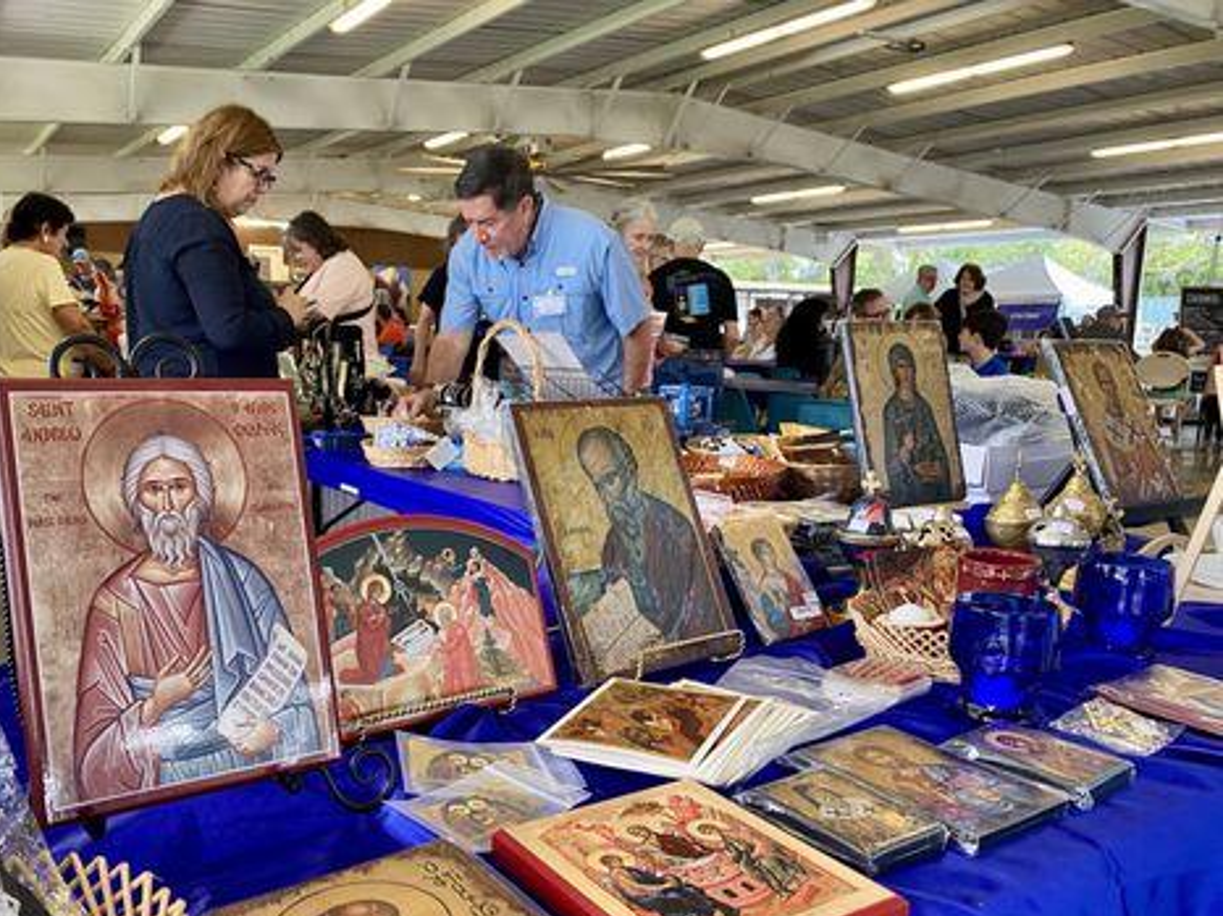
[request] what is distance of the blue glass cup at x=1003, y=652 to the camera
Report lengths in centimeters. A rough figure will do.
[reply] 138 centimeters from the camera.
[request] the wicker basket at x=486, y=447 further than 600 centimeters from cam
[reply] No
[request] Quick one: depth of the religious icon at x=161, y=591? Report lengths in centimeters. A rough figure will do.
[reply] Around 112 centimeters.
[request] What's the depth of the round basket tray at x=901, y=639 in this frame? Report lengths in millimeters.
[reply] Approximately 1540 millimeters.
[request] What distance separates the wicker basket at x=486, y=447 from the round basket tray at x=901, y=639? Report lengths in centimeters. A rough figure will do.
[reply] Close to 103 centimeters.
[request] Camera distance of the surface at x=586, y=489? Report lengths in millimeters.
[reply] I'd estimate 1523 millimeters.
